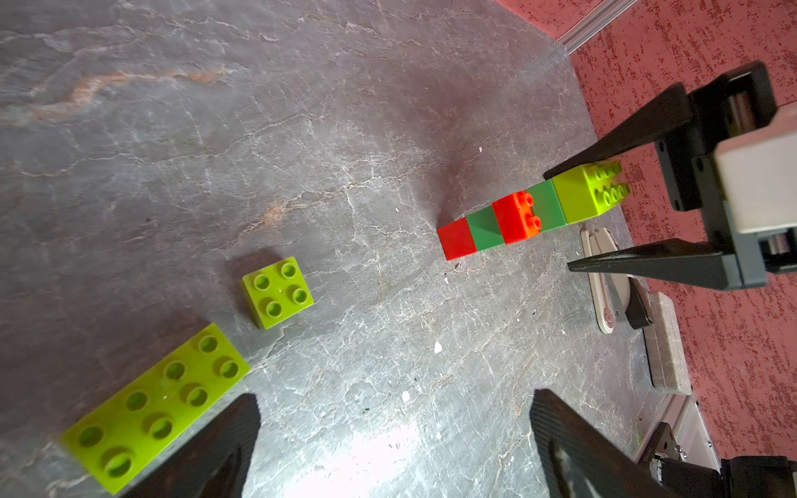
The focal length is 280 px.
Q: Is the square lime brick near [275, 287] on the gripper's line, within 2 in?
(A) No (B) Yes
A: A
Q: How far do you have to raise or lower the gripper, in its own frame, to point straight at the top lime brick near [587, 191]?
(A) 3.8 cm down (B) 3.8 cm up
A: B
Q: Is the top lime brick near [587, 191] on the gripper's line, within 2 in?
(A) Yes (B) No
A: B
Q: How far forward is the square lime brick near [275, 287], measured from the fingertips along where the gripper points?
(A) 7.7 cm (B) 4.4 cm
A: A
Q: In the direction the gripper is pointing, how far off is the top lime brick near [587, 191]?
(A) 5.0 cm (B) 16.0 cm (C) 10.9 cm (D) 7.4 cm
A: C
